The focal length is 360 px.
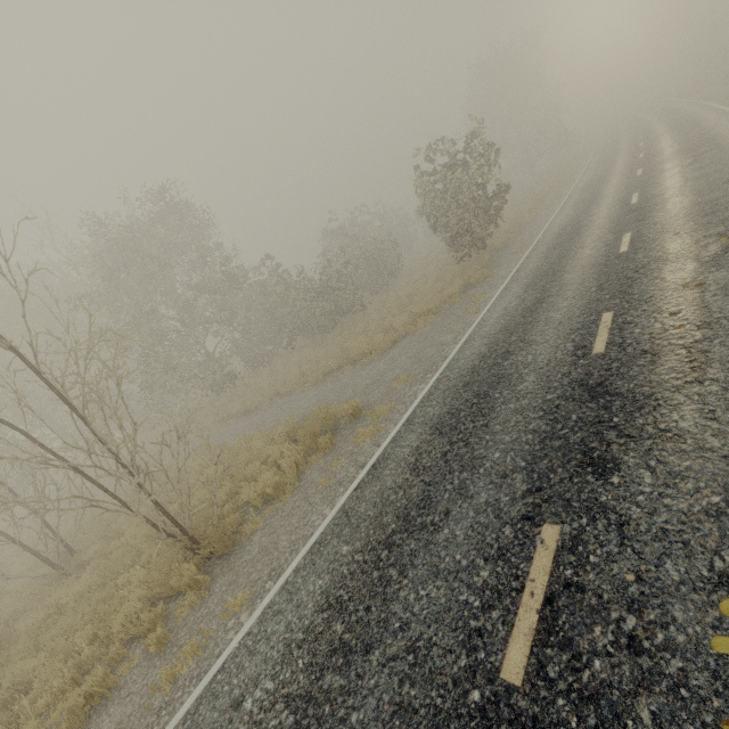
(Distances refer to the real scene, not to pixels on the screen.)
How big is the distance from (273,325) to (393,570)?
2211 cm

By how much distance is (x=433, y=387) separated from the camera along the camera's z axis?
333 inches

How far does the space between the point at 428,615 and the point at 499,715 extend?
3.39 ft

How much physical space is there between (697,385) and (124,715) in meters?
8.67

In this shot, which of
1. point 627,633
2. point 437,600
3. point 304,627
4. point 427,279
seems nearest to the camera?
point 627,633

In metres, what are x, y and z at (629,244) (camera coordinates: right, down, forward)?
(6.88, -3.12, 9.47)

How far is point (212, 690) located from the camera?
4.39 m

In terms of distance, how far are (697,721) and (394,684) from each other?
7.16 feet

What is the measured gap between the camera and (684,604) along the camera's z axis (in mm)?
2729

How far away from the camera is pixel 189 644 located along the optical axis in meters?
5.35

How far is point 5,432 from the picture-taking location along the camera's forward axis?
21266 millimetres

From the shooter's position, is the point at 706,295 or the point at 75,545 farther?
the point at 75,545

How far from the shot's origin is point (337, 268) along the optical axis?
22.8m

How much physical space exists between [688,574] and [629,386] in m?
2.74

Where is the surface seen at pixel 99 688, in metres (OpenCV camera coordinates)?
(-4.01, 4.91, 5.52)

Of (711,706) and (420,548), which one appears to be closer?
(711,706)

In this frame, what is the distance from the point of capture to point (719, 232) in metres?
7.52

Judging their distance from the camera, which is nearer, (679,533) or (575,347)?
(679,533)

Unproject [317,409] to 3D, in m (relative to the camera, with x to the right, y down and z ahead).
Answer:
(-1.27, 1.21, 9.77)

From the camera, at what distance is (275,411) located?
15438 millimetres

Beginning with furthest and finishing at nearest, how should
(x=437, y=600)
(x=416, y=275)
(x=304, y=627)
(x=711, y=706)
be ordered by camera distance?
(x=416, y=275), (x=304, y=627), (x=437, y=600), (x=711, y=706)
